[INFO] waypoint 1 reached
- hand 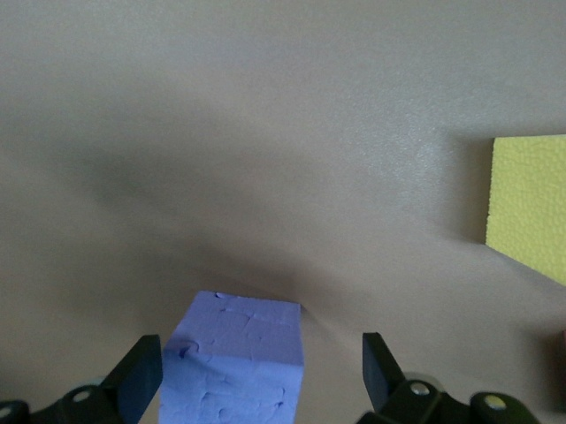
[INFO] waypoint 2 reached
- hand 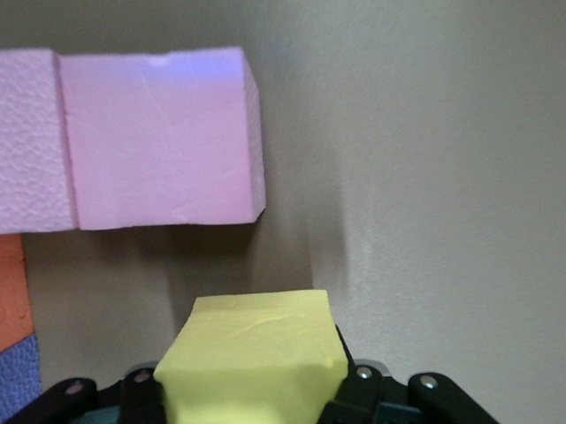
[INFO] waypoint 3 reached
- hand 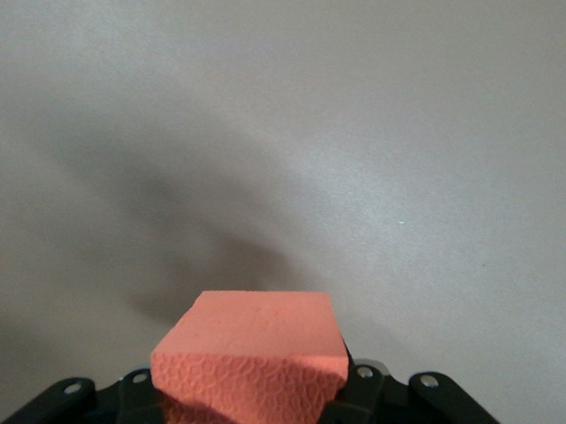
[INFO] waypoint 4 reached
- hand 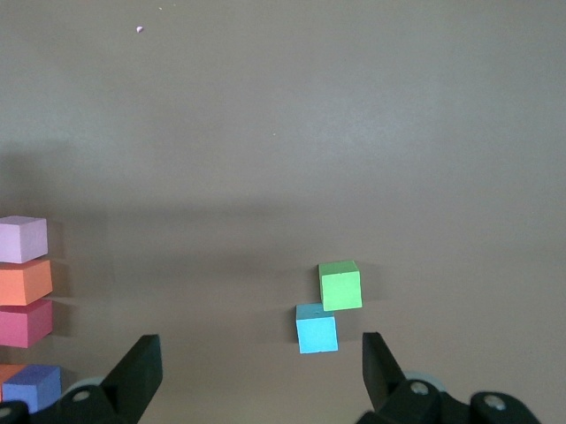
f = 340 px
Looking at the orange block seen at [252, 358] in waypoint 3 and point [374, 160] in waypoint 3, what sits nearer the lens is the orange block seen at [252, 358] in waypoint 3.
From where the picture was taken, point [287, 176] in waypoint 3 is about 22.6 cm away.
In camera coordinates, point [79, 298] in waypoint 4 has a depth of 60.7 cm.
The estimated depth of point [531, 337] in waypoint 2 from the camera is 18.8 cm.
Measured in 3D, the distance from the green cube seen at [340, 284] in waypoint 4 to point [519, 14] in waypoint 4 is 49.0 cm.
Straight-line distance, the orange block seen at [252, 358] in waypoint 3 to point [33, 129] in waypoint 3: 22.4 cm.
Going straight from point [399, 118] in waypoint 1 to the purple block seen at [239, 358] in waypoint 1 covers 14.2 cm.
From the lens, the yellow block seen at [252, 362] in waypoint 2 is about 10.9 cm away.
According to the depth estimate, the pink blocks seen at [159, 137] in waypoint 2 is 11.7 cm from the camera.
